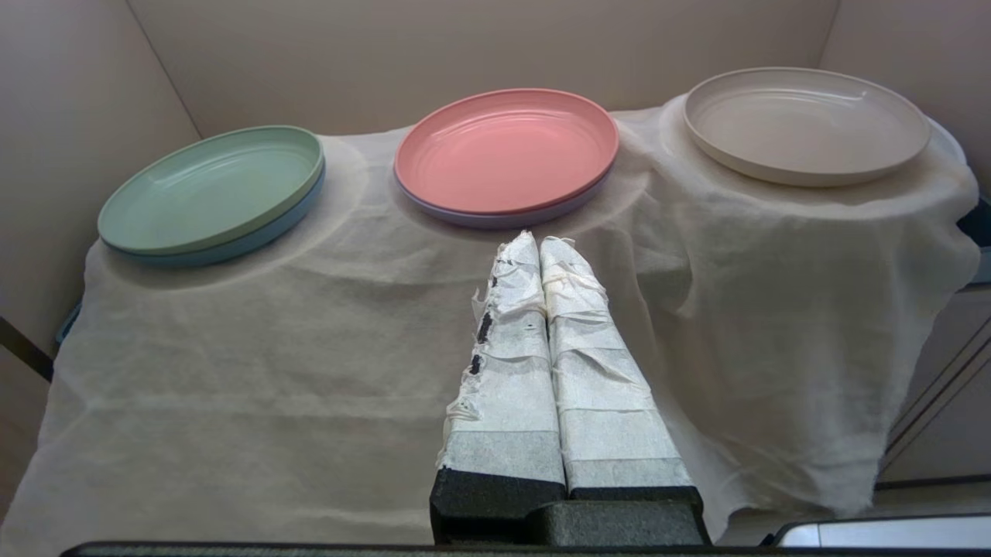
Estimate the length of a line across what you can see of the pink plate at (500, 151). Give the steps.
Actual size: about 19.6 cm
Edges: (397, 151), (615, 151)
Apparent size = 615 - 397 = 218 px
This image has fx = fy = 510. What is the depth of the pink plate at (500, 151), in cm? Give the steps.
Depth = focal length * actual size / apparent size = 510 * 19.6 / 218 = 45.9 cm
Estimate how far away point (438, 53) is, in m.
0.61
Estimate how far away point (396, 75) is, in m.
0.62
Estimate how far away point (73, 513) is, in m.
0.34
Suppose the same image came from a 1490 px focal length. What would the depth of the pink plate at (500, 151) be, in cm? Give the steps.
Depth = focal length * actual size / apparent size = 1490 * 19.6 / 218 = 134.0 cm
